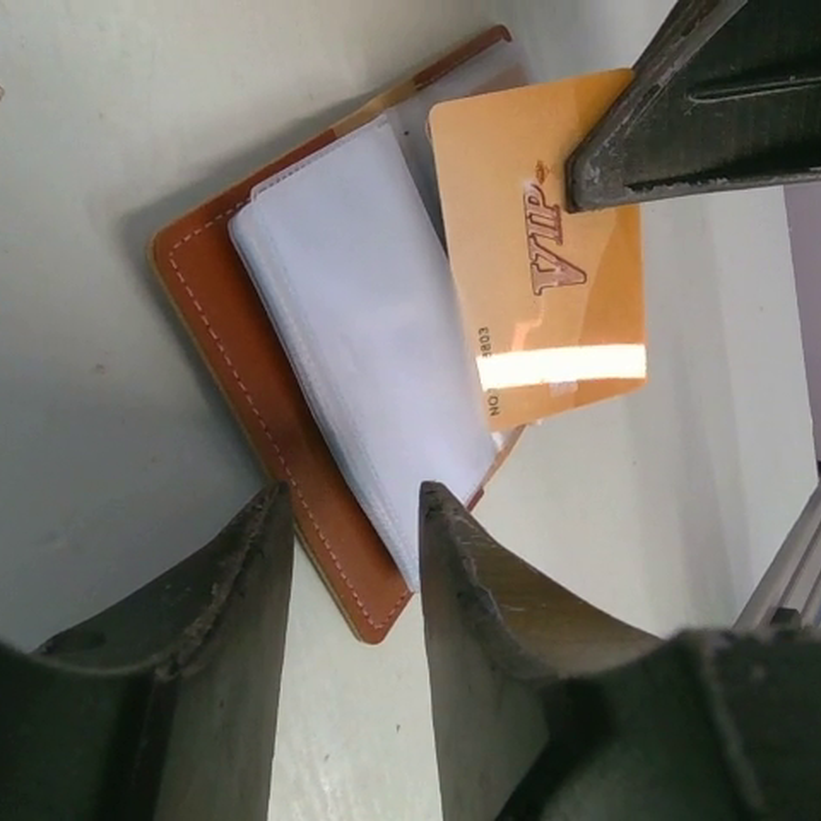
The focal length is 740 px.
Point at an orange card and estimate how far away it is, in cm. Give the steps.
Location: (546, 264)
Edge pixels: (528, 87), (574, 405)
Span in the image = √((574 − 528)² + (405 − 87)²) = 321 px
Real span ≈ 8.4 cm
Depth = focal length × real span / span in the image = 740 × 8.4 / 321 = 19.4 cm
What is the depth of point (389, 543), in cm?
16.8
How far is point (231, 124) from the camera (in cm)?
15.0
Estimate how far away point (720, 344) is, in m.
0.38
